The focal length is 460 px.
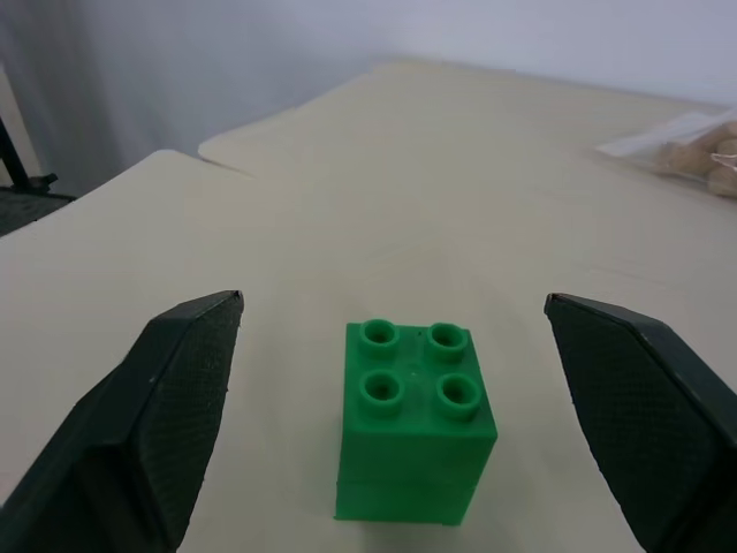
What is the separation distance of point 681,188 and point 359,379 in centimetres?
31.5

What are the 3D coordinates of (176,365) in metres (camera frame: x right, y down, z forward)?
(-0.029, 0.013, 0.068)

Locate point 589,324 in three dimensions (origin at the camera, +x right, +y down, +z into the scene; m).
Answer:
(0.042, 0.009, 0.087)

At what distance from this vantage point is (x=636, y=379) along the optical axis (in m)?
0.072

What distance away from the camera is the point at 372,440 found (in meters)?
0.095

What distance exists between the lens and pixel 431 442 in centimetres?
9.5

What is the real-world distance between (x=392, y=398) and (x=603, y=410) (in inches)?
1.66

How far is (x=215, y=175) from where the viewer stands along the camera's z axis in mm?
279

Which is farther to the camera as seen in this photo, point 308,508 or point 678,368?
point 308,508

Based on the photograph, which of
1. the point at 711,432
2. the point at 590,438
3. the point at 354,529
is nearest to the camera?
the point at 711,432

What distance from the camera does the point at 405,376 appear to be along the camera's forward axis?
106mm

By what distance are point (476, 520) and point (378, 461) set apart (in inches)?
1.33

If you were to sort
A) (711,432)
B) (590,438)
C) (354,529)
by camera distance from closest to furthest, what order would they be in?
(711,432)
(590,438)
(354,529)

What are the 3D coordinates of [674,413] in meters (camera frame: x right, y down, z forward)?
(0.043, 0.019, 0.064)

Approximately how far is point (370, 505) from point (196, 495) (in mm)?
51

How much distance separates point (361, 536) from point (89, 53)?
104.8 cm

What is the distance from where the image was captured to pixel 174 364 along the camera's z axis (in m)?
0.067

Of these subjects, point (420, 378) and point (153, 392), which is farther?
point (420, 378)

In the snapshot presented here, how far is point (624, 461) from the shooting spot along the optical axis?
0.073 metres

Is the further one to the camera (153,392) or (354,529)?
(354,529)

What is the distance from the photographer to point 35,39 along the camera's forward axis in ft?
2.876

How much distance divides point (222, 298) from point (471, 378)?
2.21 inches

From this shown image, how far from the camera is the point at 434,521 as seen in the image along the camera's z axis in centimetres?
11.4
